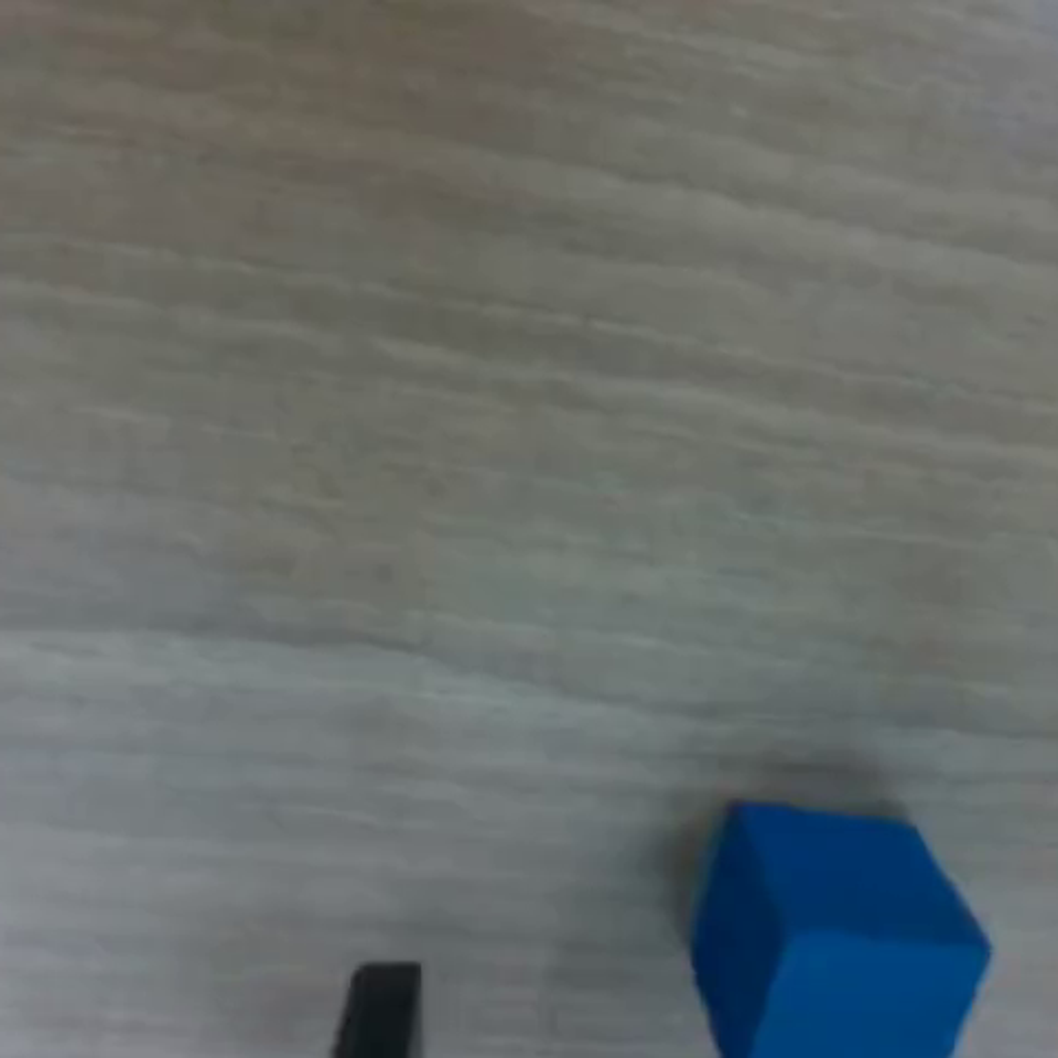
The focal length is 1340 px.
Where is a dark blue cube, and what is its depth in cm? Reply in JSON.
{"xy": [838, 942], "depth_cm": 15.3}
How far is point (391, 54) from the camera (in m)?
0.136
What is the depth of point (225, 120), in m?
0.137
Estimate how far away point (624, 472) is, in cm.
15.6
